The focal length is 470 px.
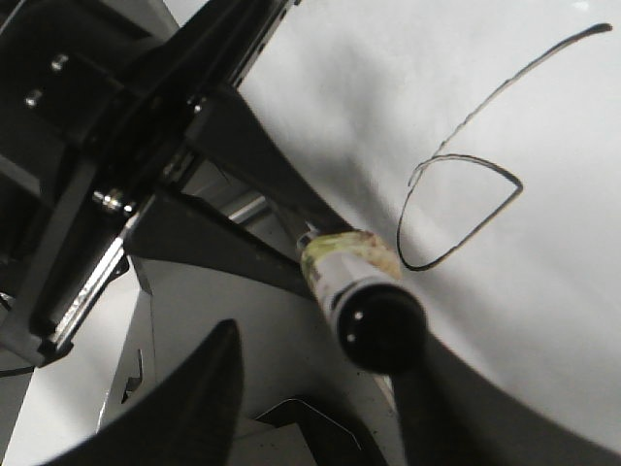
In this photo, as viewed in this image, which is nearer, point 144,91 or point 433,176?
point 144,91

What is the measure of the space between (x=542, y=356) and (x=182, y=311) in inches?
50.75

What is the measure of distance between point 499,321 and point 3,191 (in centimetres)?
20.4

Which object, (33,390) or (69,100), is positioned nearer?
(69,100)

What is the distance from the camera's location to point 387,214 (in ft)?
0.856

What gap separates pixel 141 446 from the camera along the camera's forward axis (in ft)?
0.216

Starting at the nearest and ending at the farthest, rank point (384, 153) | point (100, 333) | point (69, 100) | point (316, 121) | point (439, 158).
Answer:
1. point (69, 100)
2. point (439, 158)
3. point (384, 153)
4. point (316, 121)
5. point (100, 333)

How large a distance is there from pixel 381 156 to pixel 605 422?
0.156 metres

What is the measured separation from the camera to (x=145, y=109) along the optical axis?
14.6 centimetres

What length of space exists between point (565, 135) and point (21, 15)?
0.602ft

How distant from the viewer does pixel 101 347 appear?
0.486m

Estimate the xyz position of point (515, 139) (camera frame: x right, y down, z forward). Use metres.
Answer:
(0.082, -0.034, 0.195)

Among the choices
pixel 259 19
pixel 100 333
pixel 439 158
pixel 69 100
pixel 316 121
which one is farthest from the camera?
pixel 100 333

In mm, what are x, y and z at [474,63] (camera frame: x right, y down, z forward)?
(70, -69, 207)

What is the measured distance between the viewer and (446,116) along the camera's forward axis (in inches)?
8.74

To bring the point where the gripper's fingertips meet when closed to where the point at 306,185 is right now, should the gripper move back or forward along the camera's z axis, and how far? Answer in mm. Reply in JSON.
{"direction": "forward", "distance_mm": 33}

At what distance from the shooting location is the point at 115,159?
0.149 m

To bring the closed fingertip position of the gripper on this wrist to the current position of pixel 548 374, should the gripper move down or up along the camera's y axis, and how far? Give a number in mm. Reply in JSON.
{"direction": "down", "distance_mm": 28}

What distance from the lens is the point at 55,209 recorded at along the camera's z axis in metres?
0.148

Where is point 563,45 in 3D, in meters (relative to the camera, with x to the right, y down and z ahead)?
(0.091, -0.065, 0.176)

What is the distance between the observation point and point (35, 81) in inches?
5.43

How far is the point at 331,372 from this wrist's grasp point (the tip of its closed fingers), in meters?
1.097

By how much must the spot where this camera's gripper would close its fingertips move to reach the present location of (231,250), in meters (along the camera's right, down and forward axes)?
(-0.030, -0.022, 0.049)

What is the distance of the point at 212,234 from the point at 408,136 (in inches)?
4.91

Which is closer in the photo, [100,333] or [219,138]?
[219,138]

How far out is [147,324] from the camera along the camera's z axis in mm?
507

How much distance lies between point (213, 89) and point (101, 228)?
60mm
